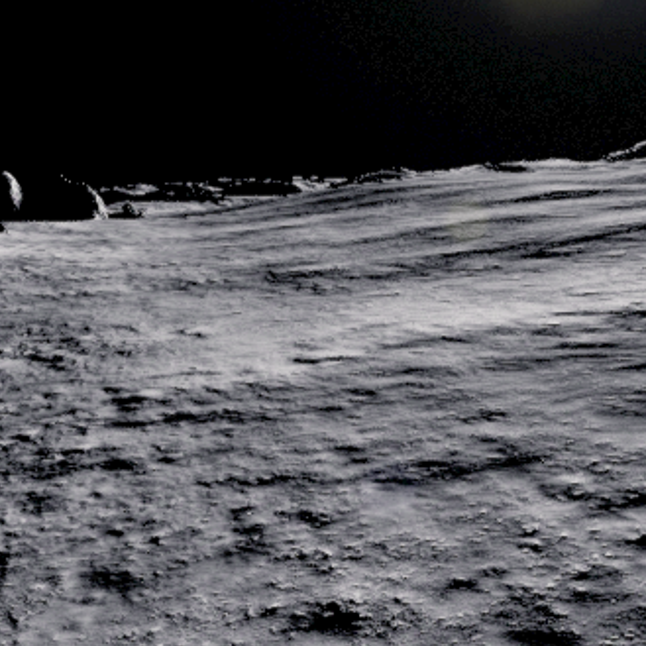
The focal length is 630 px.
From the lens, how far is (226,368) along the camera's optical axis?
1908 centimetres

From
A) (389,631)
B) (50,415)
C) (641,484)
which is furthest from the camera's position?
(50,415)

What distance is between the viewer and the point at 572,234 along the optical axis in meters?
34.2

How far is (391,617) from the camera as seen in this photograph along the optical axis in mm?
6498

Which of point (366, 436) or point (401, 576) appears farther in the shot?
point (366, 436)

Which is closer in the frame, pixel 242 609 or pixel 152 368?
pixel 242 609

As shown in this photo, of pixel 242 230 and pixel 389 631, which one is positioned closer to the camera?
pixel 389 631

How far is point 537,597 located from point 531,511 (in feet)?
5.76

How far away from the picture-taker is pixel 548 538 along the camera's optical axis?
7125mm

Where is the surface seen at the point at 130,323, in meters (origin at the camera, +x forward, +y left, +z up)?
(28.79, 7.93, -0.05)

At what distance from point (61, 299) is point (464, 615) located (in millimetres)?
33820

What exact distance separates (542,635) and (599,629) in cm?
54

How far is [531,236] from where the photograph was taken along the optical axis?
3695cm

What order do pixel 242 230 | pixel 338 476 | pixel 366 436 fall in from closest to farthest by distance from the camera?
pixel 338 476, pixel 366 436, pixel 242 230

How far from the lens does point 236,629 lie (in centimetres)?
697

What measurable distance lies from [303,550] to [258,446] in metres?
4.24

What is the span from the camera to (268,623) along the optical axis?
6929mm

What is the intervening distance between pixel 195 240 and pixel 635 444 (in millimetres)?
62556

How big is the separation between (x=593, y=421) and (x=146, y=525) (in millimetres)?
7392

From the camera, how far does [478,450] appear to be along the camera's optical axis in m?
10.1

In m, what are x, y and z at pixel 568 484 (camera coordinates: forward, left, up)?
(8.30, -3.45, -2.27)

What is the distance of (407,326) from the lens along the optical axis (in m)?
20.6

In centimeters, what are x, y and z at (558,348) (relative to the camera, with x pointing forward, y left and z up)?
(1504, -595, -65)
